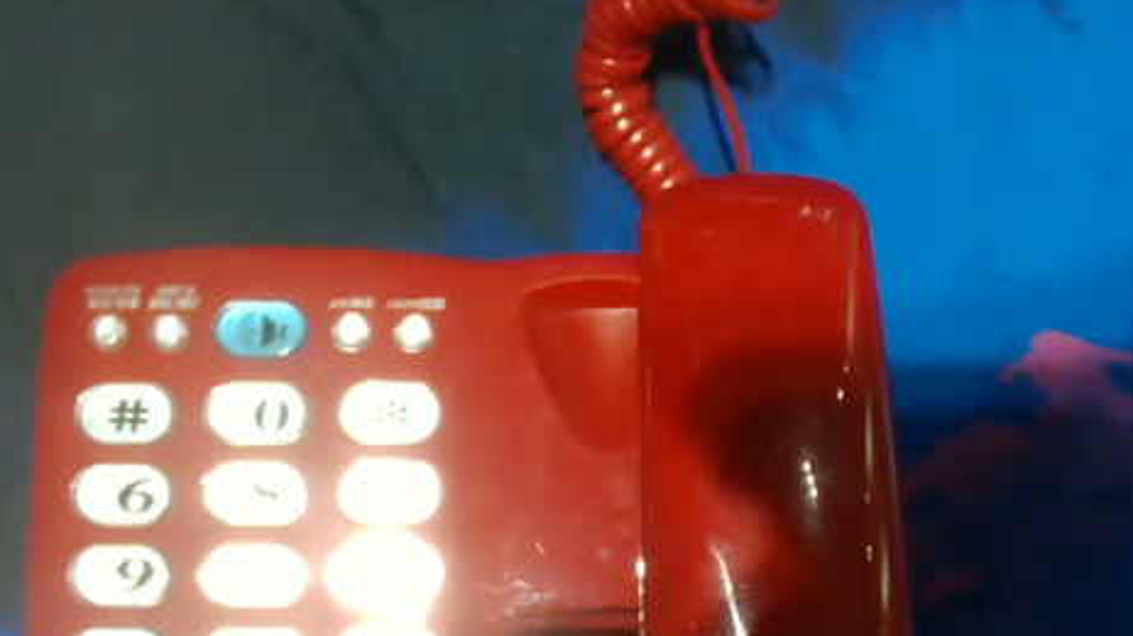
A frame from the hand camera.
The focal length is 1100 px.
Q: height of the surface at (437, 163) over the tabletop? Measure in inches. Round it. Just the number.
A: 0
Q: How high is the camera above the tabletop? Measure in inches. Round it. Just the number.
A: 11
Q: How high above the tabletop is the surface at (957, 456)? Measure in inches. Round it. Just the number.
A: 0
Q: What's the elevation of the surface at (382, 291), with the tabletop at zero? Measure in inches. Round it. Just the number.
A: 1
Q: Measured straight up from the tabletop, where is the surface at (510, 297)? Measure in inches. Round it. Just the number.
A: 1
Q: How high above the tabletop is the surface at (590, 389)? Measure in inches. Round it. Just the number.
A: 1
